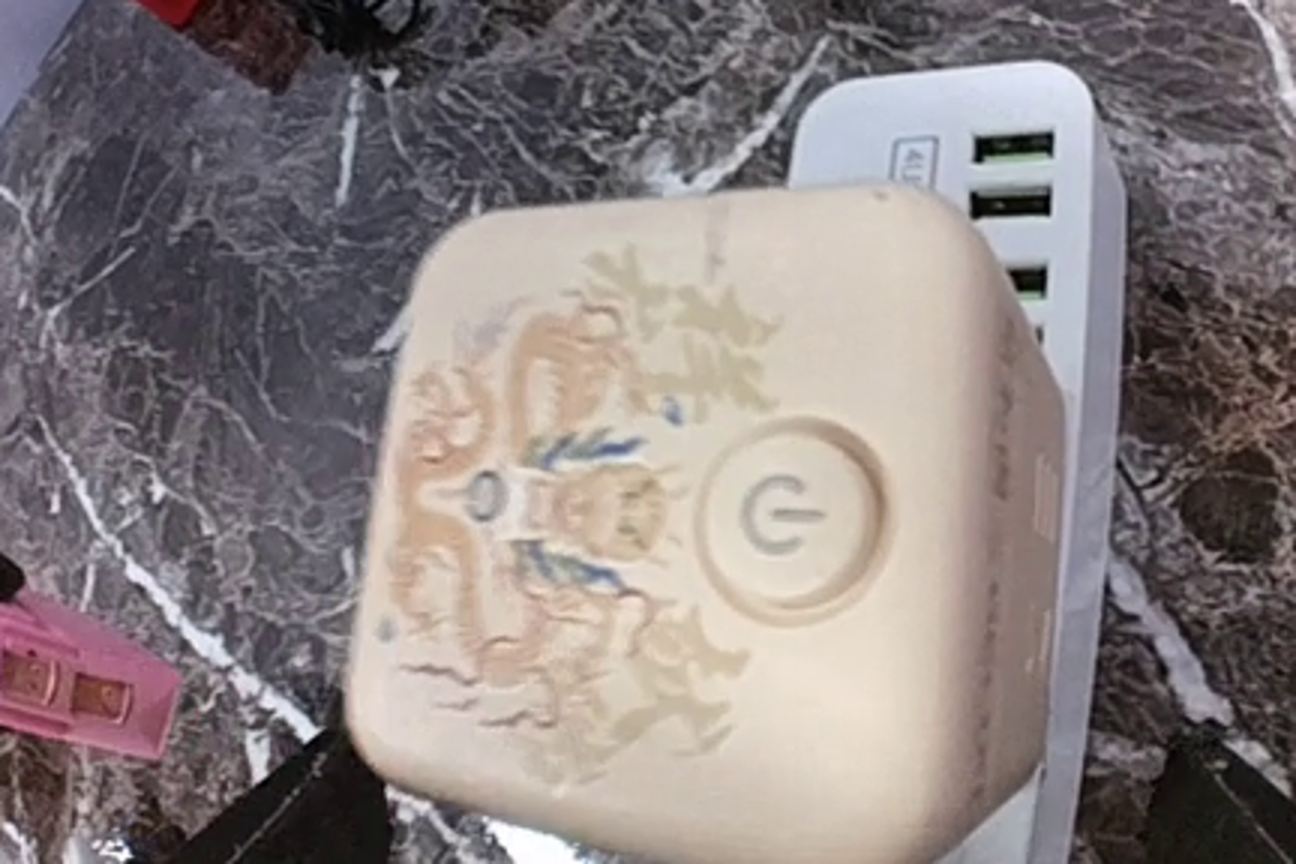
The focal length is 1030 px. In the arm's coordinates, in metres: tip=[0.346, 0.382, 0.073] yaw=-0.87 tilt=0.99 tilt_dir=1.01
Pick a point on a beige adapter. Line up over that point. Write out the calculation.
Beige adapter: at (706, 607)
Going straight down, the gripper lands at: (770, 801)
Offset right in the picture: about 0.009 m, ignoring height (the point only appears left of the landing spot because of the viewpoint)
Offset up in the picture: about 0.016 m
Picture right, in the arm's axes = (cos(yaw), sin(yaw)) = (cos(-0.87), sin(-0.87)) = (0.645, -0.764)
Picture up, in the arm's axes = (-sin(yaw), cos(yaw)) = (0.764, 0.645)
Move = offset right * picture right + offset up * picture up = 0.009 * (0.645, -0.764) + 0.016 * (0.764, 0.645) = (0.018, 0.003) m
New position = tip + move = (0.346, 0.382) + (0.018, 0.003) = (0.364, 0.385) m
Distance to move = sqrt(0.018^2 + 0.003^2) = 0.018 m
Lined up before the move (within 0.02 m)? 0.018 < 0.02, so yes
